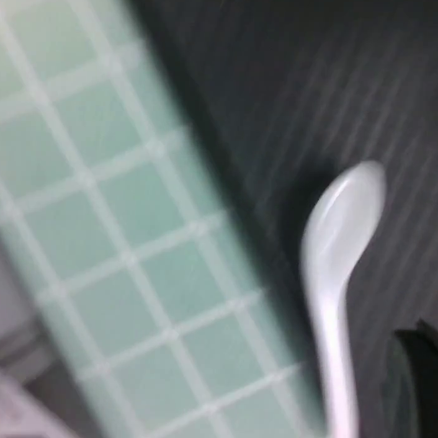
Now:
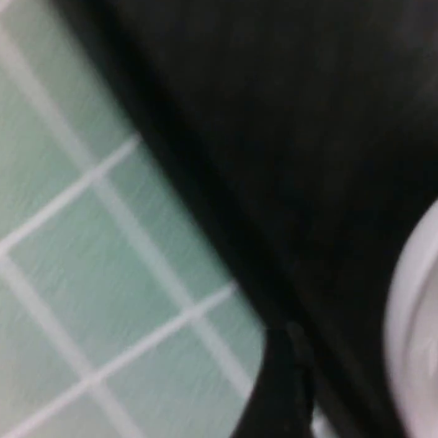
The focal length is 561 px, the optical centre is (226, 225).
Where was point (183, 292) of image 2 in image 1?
[194, 209]
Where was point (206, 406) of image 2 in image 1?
[199, 277]
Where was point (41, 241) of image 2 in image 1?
[117, 163]
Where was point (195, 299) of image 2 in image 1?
[201, 214]
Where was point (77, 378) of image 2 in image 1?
[118, 254]
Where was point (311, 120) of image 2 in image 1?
[286, 120]
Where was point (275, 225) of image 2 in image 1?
[258, 174]
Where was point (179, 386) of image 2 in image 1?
[184, 263]
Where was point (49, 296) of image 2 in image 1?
[115, 198]
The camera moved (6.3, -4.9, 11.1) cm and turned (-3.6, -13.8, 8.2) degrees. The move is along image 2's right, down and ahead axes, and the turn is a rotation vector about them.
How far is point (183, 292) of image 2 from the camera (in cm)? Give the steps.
Same point in image 1: (194, 209)
Lens distortion: small
Corrected for the turn = (194, 209) rotated by (3.6, 13.8, -8.2) degrees = (325, 168)
Disparity in x = 325 - 183 = 142 px
Pixels from centre = 325 - 226 = 99 px
Depth = (focal length · move right - pixels from centre · move ahead) / disparity = (561 · 6.3 - 99 · 11.1) / 142 = (3534.3 - 1098.9) / 142 = 2435.4 / 142 = 17.2 cm
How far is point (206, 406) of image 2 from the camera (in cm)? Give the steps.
Same point in image 1: (199, 277)
Lens distortion: small
Corrected for the turn = (199, 277) rotated by (3.6, 13.8, -8.2) degrees = (340, 236)
Disparity in y = 236 - 406 = -170 px
Pixels from centre = 236 - 225 = 11 px
Depth = (focal length · move down - pixels from centre · move ahead) / disparity = (561 · (-4.9) - 11 · 11.1) / (-170) = (-2748.9 - 122.1) / (-170) = -2871 / (-170) = 16.9 cm
